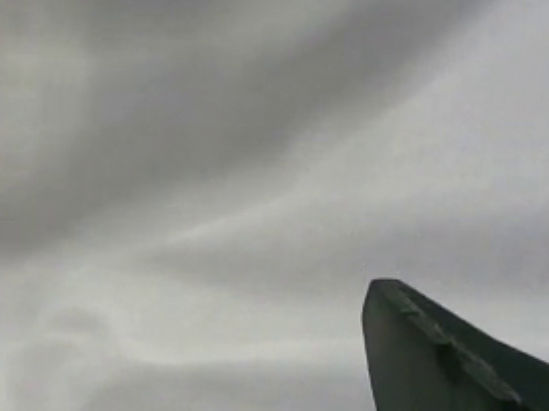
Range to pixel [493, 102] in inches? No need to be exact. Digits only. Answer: 8
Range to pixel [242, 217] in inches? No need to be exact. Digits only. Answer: 8
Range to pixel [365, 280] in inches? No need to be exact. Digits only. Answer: 9
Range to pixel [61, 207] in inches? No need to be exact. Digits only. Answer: 8
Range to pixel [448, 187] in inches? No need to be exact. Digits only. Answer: 8
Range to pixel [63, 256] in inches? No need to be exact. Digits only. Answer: 8
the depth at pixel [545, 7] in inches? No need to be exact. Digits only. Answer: 7
